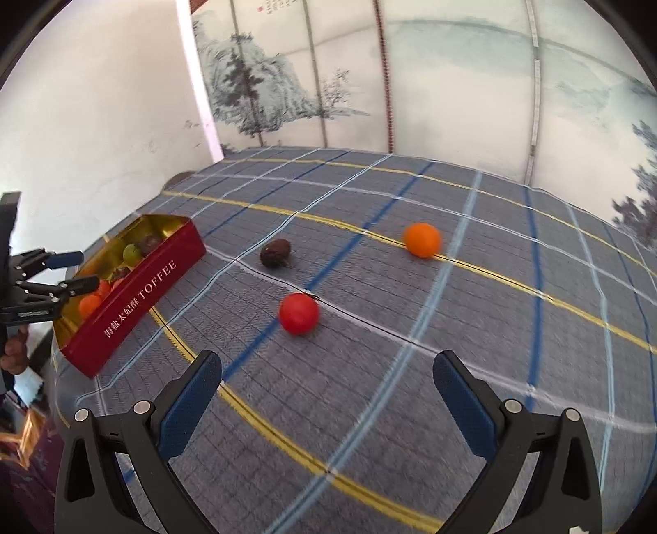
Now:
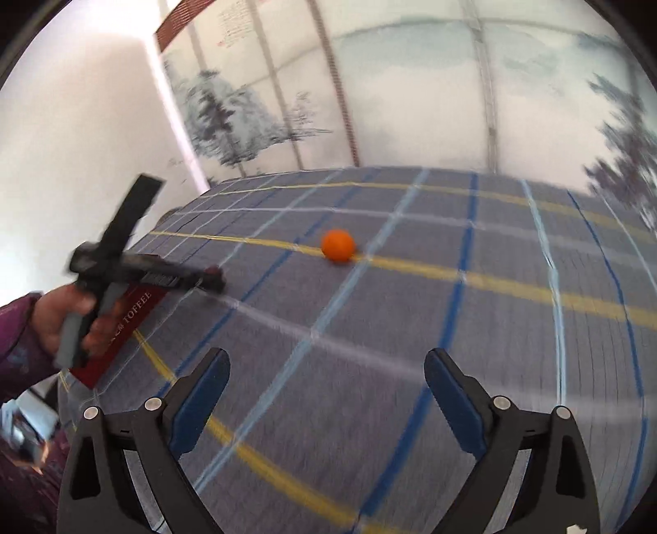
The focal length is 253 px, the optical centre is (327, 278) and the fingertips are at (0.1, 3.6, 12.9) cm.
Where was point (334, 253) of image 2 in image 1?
[421, 248]
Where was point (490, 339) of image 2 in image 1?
[565, 358]
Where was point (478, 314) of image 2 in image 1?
[554, 334]
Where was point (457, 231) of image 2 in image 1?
[525, 245]
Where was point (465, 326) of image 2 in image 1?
[546, 345]
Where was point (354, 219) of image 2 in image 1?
[423, 212]
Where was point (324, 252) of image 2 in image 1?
[406, 244]
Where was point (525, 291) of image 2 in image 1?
[584, 315]
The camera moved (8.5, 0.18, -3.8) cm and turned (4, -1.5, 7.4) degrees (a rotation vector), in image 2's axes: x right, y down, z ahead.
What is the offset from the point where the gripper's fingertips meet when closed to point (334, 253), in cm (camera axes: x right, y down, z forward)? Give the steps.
Match in image 1: (421, 248)
Lens distortion: small
Without the rotation = (421, 248) rotated by (-4, 1.5, -7.4) degrees = (424, 253)
Disparity in x = 424 − 334 = 90 px
Pixels from centre = 424 − 327 = 97 px
Depth = (focal length × move right − pixels from centre × move ahead) / disparity = (253 × 8.5 − 97 × (-3.8)) / 90 = (2150.5 − (-368.6)) / 90 = 2519.1 / 90 = 28.0 cm
Right of the camera = (x − centre x) × depth / focal length = (334 − 327) × 28.0 / 253 = 0.8 cm
Down from the camera = (y − centre y) × depth / focal length = (253 − 278) × 28.0 / 253 = -2.8 cm
Offset = (right, down, depth) − fingertips = (0.8, -2.8, 28.0) − (0.1, 3.6, 12.9) = (0.7, -6.4, 15.1) cm
Is that point where the fingertips would close? no
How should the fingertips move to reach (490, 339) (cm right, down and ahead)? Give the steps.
Match in image 1: (565, 358)
Lens distortion: too large to triangulate
Depth ≈ 16.0 cm
Right of the camera ≈ 12.4 cm
Down from the camera ≈ 4.6 cm
Offset = (right, down, depth) − fingertips = (12.4, 4.6, 16.0) − (0.1, 3.6, 12.9) = (12.3, 1.0, 3.1) cm
Is that point where the fingertips would close? no
